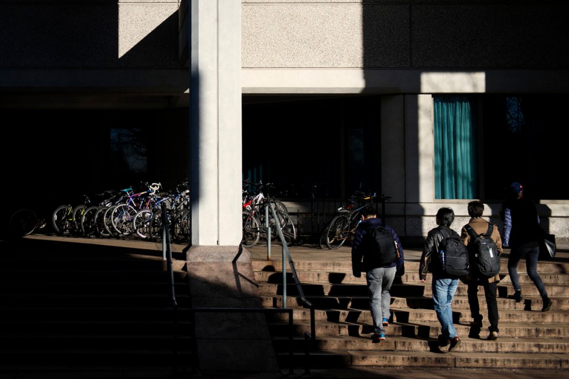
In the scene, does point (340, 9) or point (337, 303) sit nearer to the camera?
point (337, 303)

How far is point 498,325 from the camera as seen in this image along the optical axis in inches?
392

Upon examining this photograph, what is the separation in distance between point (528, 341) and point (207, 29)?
6.21 metres

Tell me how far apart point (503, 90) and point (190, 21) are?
22.5ft

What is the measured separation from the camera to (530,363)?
29.8ft

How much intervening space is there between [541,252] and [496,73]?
232 inches

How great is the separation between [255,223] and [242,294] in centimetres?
419

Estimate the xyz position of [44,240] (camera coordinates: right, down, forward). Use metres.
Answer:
(-4.59, 0.97, 15.13)

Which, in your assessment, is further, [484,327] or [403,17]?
[403,17]

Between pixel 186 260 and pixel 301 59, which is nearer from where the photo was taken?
pixel 186 260

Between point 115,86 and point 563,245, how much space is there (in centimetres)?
910

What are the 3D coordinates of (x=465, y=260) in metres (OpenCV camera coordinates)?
(2.07, 0.81, 9.07)

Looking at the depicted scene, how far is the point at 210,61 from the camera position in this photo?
11.6 metres

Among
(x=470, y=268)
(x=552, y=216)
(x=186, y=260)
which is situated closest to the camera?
(x=470, y=268)

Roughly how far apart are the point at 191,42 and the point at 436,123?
238 inches

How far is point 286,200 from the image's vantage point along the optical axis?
16.2 m

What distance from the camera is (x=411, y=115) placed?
50.7 ft

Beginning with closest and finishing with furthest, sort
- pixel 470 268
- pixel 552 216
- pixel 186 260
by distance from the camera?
pixel 470 268
pixel 186 260
pixel 552 216

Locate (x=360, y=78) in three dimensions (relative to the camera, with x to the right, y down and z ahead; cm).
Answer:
(148, -217, 1548)

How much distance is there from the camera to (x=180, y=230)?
47.8 feet

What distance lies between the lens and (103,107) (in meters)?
18.1

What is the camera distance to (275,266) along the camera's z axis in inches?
444

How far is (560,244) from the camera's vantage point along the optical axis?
15092 mm
